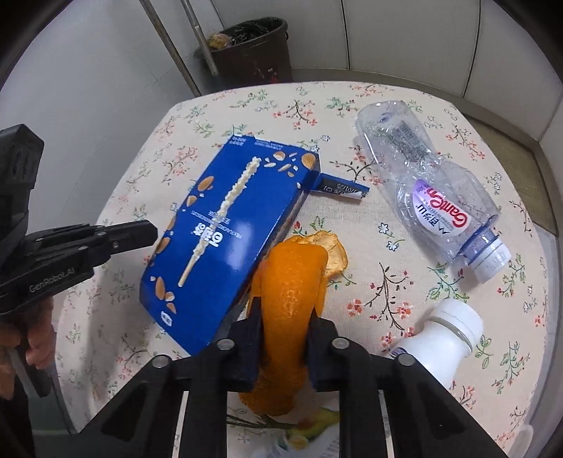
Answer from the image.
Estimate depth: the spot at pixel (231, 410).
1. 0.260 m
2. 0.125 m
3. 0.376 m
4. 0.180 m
2
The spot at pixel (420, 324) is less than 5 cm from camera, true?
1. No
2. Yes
1
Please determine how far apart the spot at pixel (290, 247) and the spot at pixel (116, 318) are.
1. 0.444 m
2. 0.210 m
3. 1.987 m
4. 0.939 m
2
